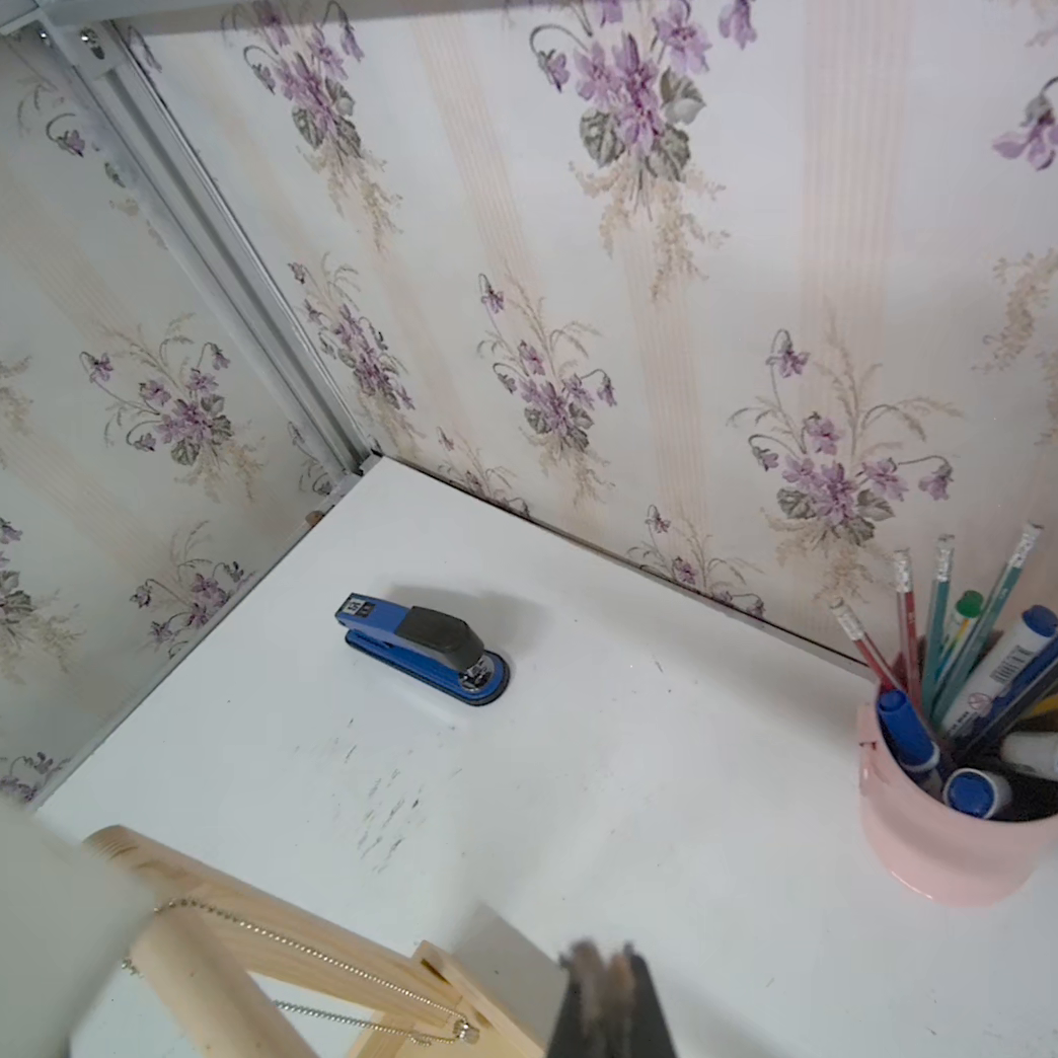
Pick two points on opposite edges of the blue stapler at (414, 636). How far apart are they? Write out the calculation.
Real span ≈ 14.8 cm
Opposite edges: (344, 602), (507, 683)
Apparent span = √((507 − 344)² + (683 − 602)²) = 182 px
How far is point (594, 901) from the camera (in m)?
0.41
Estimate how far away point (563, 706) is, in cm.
49.2
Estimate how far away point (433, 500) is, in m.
0.65
